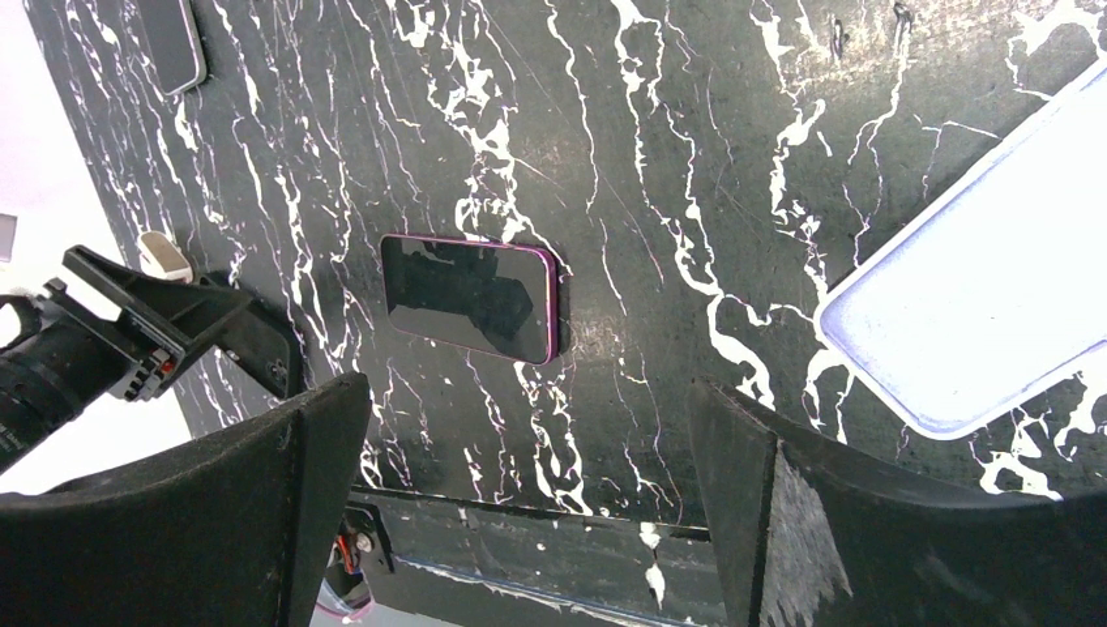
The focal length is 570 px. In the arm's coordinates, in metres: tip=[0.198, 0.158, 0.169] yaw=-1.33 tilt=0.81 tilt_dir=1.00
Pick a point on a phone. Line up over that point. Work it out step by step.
Phone: pixel (470, 293)
Where the gripper would land: (726, 271)
Gap right in the picture ≈ -0.160 m
Gap up in the picture ≈ -0.034 m
Picture right, in the arm's axes = (cos(yaw), sin(yaw)) = (cos(-1.33), sin(-1.33)) = (0.238, -0.971)
Picture up, in the arm's axes = (-sin(yaw), cos(yaw)) = (0.971, 0.238)
Move = gap right × picture right + gap up × picture up = -0.160 × (0.238, -0.971) + (-0.034) × (0.971, 0.238) = (-0.071, 0.147) m
Target = tip + move = (0.198, 0.158) + (-0.071, 0.147) = (0.127, 0.305) m
Length of the move = √((-0.071)² + 0.147²) = 0.163 m
Already lined up (within 0.02 m)? 0.163 ≥ 0.02, so no
